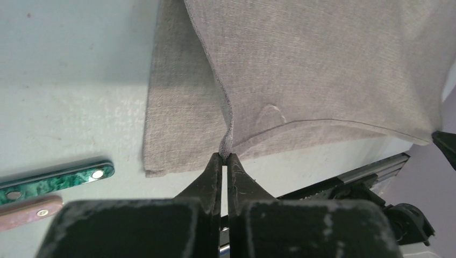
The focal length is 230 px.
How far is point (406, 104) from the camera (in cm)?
37.4
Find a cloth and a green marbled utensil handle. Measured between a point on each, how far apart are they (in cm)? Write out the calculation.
Cloth: at (285, 74), depth ≈ 22.7 cm
Green marbled utensil handle: at (21, 189), depth ≈ 14.4 cm
Offset across the image ≈ 20.8 cm
Depth offset = 22.7 - 14.4 = 8.3 cm
Total distance = √(offset across the image² + depth offset²) = √(20.8² + 8.3²) = 22.4 cm
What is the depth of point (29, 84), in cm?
12.5
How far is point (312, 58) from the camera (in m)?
0.235
